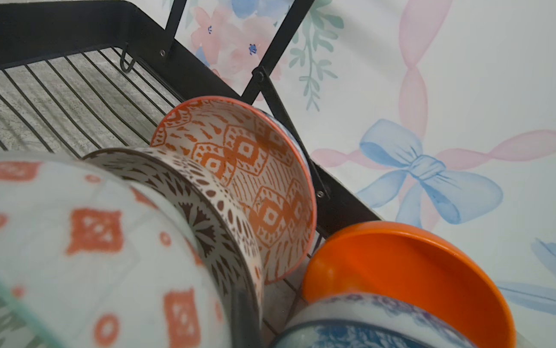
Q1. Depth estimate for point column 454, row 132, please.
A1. Close to 34.5 cm.

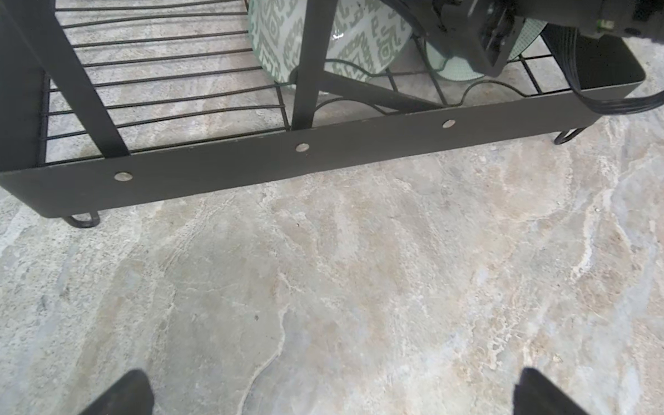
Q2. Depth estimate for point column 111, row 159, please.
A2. Close to 18.1 cm.

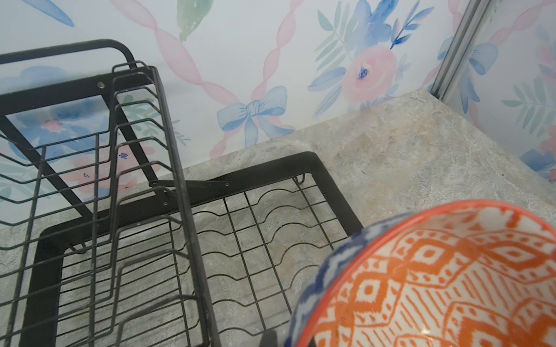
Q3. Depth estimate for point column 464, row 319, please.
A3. Close to 12.3 cm.

